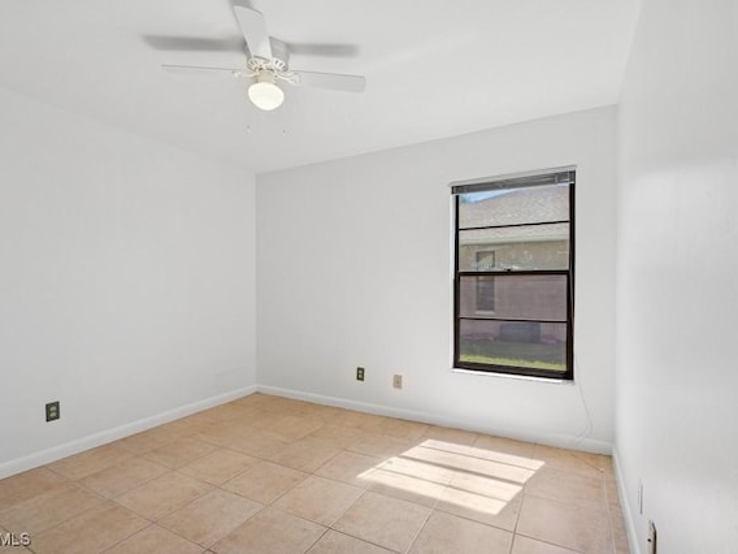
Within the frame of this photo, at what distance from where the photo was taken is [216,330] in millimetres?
3881

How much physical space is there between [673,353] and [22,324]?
3.44 m

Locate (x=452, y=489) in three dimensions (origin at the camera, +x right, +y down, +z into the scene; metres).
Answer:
(0.49, 1.26, 2.35)

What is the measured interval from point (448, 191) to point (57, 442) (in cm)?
344

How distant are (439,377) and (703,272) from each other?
2.52 metres

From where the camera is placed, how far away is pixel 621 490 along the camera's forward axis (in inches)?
87.6

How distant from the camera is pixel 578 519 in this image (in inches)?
81.8

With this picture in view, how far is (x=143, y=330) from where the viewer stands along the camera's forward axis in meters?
3.22

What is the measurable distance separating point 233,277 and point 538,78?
319cm

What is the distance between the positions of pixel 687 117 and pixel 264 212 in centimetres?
378

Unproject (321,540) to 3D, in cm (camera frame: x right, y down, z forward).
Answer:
(-23, 126, 188)

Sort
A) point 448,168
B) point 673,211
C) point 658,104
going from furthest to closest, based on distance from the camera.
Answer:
point 448,168 → point 658,104 → point 673,211

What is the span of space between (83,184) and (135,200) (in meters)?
0.39

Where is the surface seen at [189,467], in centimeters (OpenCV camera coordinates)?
(-120, 127, 258)

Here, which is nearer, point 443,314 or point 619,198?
point 619,198

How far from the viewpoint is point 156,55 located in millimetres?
2078

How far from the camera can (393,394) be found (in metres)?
3.54

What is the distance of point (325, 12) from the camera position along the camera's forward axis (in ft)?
5.82

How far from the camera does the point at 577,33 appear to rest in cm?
196

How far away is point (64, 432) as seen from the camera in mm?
2698

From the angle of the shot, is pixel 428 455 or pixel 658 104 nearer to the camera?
pixel 658 104

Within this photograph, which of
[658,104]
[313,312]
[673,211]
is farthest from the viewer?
[313,312]

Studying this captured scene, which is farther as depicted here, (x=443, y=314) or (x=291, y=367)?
(x=291, y=367)
